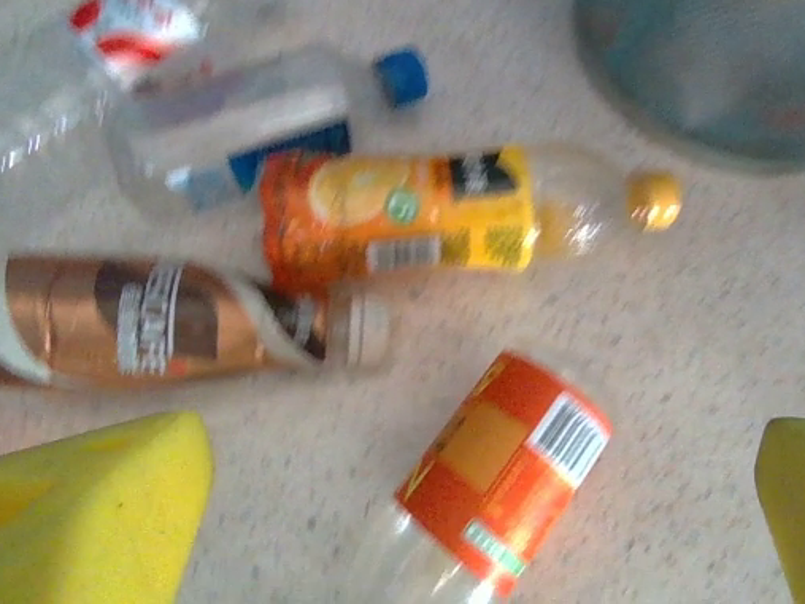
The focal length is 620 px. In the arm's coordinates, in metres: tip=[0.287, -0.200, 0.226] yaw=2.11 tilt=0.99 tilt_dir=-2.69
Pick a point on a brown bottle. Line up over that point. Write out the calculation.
Brown bottle: at (54, 321)
Where the gripper would land: (429, 518)
Gap right in the picture ≈ -0.149 m
Gap up in the picture ≈ 0.066 m
Picture right, in the arm's axes = (cos(yaw), sin(yaw)) = (cos(2.11), sin(2.11)) = (-0.513, 0.858)
Picture up, in the arm's axes = (-sin(yaw), cos(yaw)) = (-0.858, -0.513)
Move = gap right × picture right + gap up × picture up = -0.149 × (-0.513, 0.858) + 0.066 × (-0.858, -0.513) = (0.020, -0.162) m
New position = tip + move = (0.287, -0.200) + (0.020, -0.162) = (0.307, -0.362) m
Distance to move = √(0.020² + (-0.162)²) = 0.163 m
Lined up already (within 0.02 m)? 0.163 ≥ 0.02, so no
